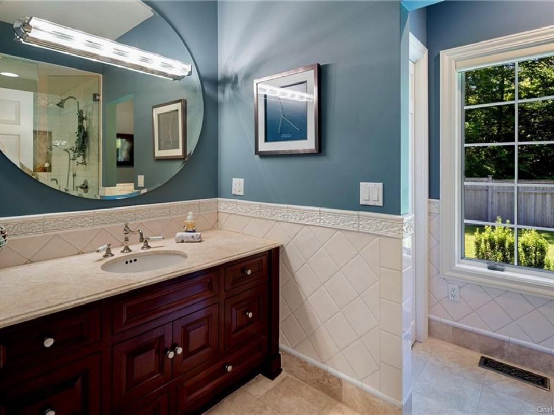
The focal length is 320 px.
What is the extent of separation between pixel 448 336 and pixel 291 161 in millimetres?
1768

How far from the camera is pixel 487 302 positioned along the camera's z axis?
2.21 metres

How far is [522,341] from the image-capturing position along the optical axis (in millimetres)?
2075

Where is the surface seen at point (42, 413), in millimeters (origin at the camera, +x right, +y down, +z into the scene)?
(-778, 685, 1049)

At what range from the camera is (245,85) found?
2.14m

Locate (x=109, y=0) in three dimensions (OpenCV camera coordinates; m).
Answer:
(-0.91, -1.13, 1.72)

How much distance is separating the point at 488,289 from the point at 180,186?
2.21m

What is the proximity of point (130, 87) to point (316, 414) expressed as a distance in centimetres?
206

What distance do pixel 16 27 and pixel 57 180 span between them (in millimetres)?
688

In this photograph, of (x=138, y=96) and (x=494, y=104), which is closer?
(x=138, y=96)

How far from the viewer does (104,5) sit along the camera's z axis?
5.61ft

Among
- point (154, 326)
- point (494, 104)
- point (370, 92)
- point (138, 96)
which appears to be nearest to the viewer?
point (154, 326)

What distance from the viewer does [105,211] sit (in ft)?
5.76

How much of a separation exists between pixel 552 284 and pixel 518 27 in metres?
1.58

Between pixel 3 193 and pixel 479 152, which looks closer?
pixel 3 193

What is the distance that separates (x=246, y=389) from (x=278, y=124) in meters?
1.56

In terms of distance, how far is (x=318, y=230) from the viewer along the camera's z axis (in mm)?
1808

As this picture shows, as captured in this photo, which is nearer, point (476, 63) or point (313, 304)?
point (313, 304)

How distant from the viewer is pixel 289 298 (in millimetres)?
1967

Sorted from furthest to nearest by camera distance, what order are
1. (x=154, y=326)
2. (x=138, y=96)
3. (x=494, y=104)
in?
1. (x=494, y=104)
2. (x=138, y=96)
3. (x=154, y=326)

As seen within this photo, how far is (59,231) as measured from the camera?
5.21 feet

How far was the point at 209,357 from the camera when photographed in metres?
1.58

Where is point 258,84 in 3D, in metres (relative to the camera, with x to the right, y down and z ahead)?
(-0.12, -0.78, 2.01)
